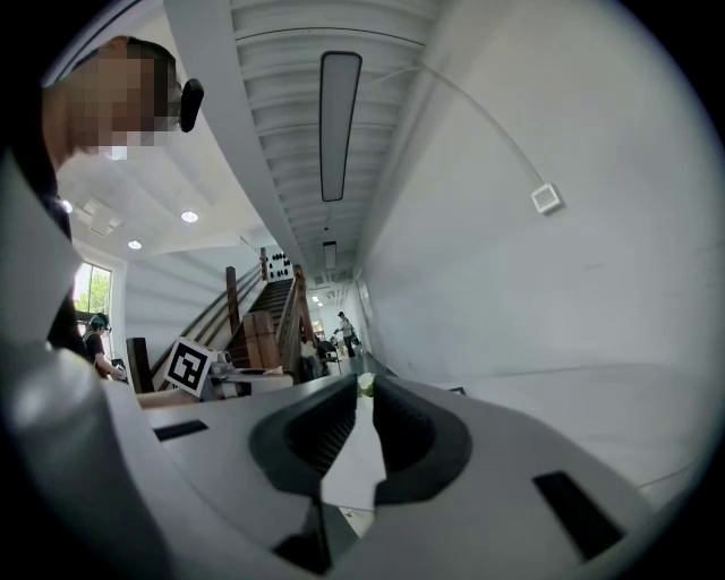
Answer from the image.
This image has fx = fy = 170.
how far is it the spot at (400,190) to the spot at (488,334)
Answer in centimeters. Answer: Just about 136 cm.
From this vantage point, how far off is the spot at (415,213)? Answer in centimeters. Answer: It's about 129 cm away.
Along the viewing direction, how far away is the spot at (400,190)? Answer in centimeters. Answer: 142 cm.
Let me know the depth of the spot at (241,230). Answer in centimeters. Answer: Somewhere near 521 cm.
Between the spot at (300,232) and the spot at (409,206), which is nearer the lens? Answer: It looks like the spot at (409,206) is nearer.
